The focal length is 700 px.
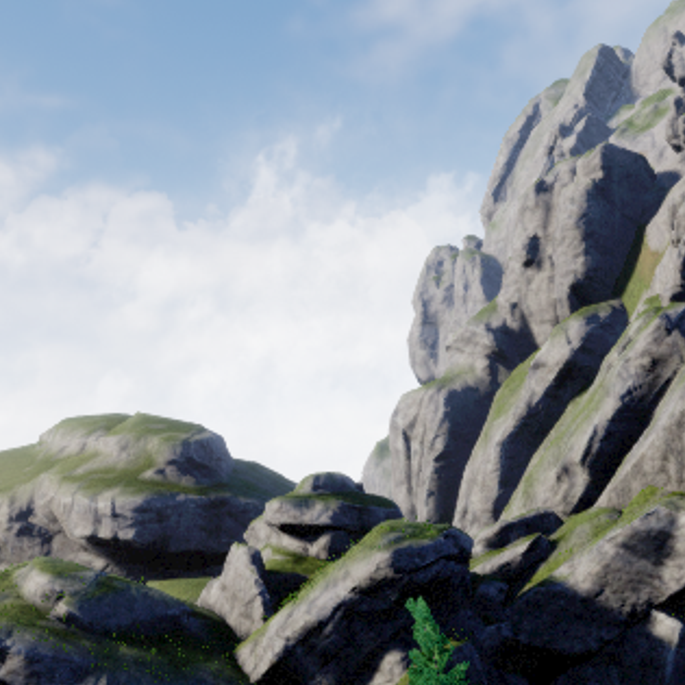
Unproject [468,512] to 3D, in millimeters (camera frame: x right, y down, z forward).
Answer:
(12252, 16426, 64609)

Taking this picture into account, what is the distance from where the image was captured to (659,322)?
47599mm

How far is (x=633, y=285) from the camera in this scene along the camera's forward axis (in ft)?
231

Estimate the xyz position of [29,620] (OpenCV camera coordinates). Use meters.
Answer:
(-14.36, 13.07, 32.90)

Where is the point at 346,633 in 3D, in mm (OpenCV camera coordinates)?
(290, 13257, 30603)

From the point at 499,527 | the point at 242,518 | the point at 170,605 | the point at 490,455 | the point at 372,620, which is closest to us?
the point at 372,620

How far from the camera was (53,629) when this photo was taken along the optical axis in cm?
3267

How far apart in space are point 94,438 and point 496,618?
160 feet

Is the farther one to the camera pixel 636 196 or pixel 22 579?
pixel 636 196

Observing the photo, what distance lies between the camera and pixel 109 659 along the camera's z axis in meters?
31.7

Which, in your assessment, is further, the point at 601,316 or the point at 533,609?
the point at 601,316

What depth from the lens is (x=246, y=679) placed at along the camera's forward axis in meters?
32.0

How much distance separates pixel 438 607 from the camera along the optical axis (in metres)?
30.6

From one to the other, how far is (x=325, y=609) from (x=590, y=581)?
12.9 m

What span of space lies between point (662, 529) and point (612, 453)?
12.9 meters

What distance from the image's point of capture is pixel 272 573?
1528 inches

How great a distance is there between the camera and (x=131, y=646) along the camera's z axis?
107 feet

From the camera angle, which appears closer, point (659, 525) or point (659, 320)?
point (659, 525)

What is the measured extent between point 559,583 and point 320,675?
40.4ft

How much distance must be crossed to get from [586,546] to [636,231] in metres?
53.3

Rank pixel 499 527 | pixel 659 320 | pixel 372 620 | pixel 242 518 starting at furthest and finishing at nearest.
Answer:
pixel 242 518 → pixel 659 320 → pixel 499 527 → pixel 372 620

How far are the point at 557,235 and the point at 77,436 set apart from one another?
54468 millimetres

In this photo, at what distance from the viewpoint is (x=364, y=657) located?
3034 cm
